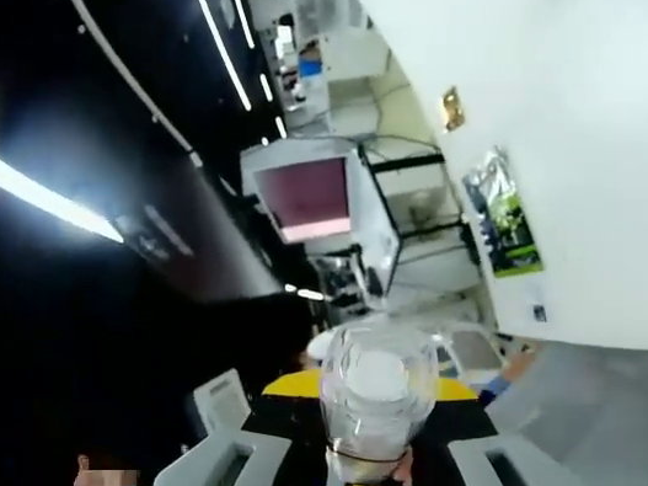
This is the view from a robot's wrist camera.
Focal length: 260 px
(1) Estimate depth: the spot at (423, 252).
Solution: 5.3 feet from the camera.
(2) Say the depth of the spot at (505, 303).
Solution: The camera is 1.0 feet from the spot at (505, 303).
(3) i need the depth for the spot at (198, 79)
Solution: It's about 10.2 feet away.
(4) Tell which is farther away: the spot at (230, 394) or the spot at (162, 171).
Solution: The spot at (230, 394), it's more distant.
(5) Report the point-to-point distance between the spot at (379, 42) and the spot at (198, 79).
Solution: Estimated: 9.2 feet.
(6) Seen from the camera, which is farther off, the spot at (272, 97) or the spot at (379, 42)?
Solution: I'd go with the spot at (272, 97).
